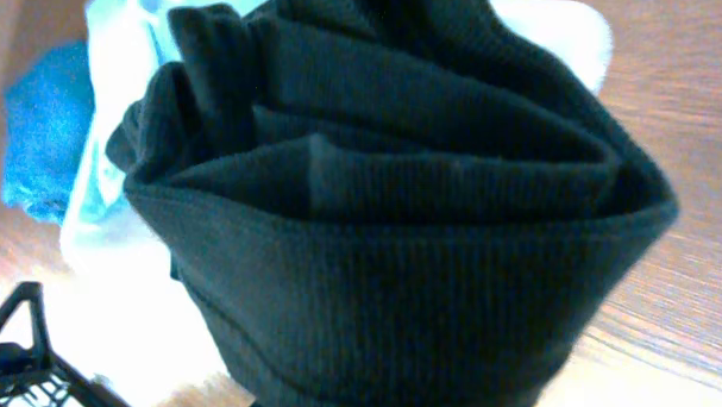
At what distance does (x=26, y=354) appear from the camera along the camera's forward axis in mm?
317

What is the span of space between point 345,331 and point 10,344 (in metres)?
0.395

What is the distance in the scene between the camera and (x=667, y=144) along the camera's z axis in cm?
28.8

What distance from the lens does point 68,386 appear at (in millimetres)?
509

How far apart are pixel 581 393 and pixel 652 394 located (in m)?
0.045

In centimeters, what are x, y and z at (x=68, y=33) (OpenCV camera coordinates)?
(-48.9, -28.3, 62.6)

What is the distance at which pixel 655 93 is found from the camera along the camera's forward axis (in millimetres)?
294

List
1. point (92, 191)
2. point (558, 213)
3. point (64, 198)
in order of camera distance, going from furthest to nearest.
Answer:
1. point (64, 198)
2. point (92, 191)
3. point (558, 213)

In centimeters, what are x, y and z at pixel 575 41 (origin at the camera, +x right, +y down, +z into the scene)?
(11.0, -8.4, 19.9)

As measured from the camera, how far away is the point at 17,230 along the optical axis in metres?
0.637

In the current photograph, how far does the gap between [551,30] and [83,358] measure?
2.219 feet

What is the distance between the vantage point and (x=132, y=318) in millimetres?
504

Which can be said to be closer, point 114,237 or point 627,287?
point 627,287

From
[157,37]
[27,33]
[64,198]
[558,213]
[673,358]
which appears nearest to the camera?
[558,213]

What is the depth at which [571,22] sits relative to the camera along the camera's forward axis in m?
0.199

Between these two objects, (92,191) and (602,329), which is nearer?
(602,329)

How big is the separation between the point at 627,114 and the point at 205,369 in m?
0.491

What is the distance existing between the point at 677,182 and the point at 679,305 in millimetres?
88

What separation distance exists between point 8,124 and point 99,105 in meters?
0.188

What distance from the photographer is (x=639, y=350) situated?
0.283m

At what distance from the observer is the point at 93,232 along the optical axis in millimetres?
359

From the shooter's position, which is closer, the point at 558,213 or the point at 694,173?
the point at 558,213

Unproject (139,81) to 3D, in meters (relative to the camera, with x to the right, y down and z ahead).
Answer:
(-0.270, -0.149, 0.460)
